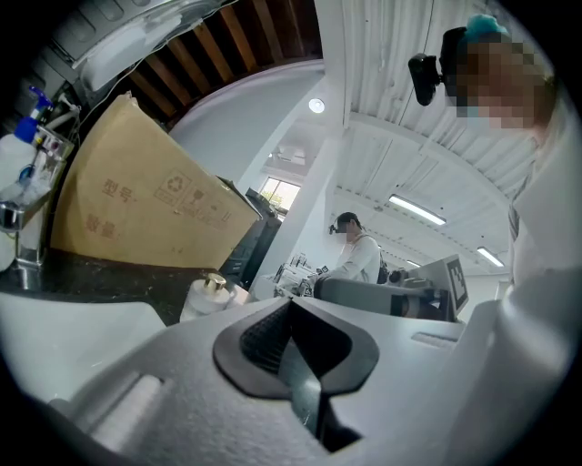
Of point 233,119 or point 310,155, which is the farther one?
point 310,155

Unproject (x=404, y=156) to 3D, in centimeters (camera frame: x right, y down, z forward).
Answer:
(165.3, -109.9, 150.6)

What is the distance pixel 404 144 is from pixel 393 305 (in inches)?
80.02

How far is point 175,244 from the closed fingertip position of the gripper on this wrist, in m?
0.345

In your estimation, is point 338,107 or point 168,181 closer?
point 168,181

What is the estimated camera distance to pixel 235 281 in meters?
1.205

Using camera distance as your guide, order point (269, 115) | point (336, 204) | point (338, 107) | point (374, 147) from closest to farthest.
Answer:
1. point (269, 115)
2. point (338, 107)
3. point (374, 147)
4. point (336, 204)

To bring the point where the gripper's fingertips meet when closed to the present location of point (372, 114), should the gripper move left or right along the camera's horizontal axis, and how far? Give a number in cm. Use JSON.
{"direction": "right", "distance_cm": 101.0}

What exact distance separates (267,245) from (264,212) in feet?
1.911

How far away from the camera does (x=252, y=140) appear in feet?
2.465

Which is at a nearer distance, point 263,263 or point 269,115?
point 269,115

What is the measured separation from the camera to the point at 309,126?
6.397 ft

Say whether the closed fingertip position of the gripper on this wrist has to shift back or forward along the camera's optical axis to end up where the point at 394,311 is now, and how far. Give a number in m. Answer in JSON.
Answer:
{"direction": "back", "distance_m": 0.019}

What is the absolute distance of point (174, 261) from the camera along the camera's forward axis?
30.3cm

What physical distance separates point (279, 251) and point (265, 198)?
60.7 centimetres

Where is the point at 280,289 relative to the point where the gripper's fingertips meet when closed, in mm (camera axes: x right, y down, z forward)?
(-70, 311, 705)

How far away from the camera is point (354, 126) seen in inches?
54.68

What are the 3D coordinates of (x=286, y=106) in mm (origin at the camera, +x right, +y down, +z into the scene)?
(-26, -915, 792)

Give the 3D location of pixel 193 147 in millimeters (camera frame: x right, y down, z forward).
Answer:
(-820, -707, 909)

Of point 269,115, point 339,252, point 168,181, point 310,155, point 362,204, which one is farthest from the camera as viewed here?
point 339,252

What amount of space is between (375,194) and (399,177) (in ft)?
2.614

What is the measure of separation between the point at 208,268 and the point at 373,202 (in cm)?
348.5

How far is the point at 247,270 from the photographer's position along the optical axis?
148.7cm

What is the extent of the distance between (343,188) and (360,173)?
80.8cm

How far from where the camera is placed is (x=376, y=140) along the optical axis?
157.0 centimetres

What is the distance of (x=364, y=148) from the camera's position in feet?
5.987

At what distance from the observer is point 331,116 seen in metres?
1.347
